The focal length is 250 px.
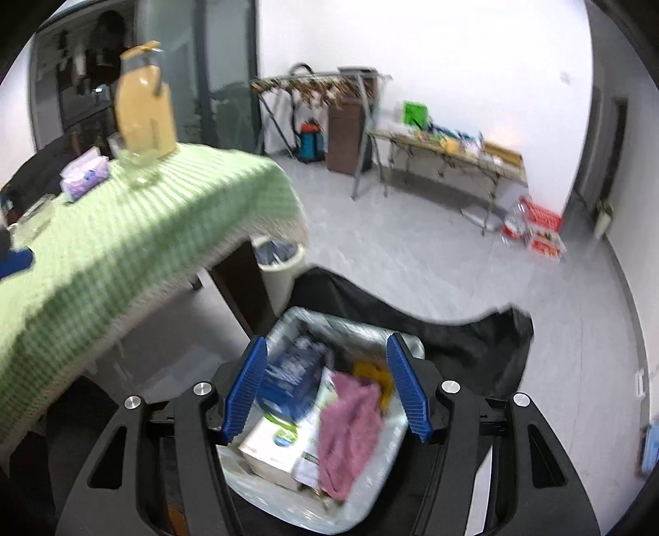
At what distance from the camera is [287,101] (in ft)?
7.48

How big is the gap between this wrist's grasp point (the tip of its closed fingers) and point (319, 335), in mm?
248

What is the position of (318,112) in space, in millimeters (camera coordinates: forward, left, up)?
(2236, 94, 1662)

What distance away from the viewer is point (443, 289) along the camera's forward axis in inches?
45.23

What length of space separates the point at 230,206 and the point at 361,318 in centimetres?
30.2

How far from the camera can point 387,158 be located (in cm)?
209.3

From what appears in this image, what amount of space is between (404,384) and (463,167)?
208.5 cm

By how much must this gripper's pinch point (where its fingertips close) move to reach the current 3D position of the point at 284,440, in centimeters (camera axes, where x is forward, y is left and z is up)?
(13.2, 5.4, -16.7)

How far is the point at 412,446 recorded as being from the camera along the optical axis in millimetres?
285

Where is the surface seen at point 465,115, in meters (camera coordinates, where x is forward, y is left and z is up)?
(1.447, -1.053, 1.215)

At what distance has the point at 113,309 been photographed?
20.9 cm

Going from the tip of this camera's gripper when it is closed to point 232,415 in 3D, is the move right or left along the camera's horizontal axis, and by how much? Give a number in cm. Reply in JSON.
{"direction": "left", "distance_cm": 3.0}

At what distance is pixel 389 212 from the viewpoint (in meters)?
1.68

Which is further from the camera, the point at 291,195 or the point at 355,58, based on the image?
the point at 355,58

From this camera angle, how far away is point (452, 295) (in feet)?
3.66

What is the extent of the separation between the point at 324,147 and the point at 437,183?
47.77 inches

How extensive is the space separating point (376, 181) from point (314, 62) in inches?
57.63

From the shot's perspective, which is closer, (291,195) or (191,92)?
(291,195)

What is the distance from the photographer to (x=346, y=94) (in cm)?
162.8

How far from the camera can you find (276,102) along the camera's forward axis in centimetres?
222.4

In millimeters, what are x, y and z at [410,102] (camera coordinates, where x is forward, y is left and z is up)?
(1651, -672, 1404)

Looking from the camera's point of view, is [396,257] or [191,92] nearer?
[396,257]

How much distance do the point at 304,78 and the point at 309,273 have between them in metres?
2.09

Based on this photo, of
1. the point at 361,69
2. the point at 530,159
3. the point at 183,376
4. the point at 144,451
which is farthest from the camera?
the point at 361,69

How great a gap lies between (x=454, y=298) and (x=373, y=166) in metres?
1.60

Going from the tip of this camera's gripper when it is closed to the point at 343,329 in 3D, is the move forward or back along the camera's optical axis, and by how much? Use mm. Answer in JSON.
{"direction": "forward", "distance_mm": 208}

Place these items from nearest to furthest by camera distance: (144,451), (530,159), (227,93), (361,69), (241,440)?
(144,451) → (241,440) → (530,159) → (361,69) → (227,93)
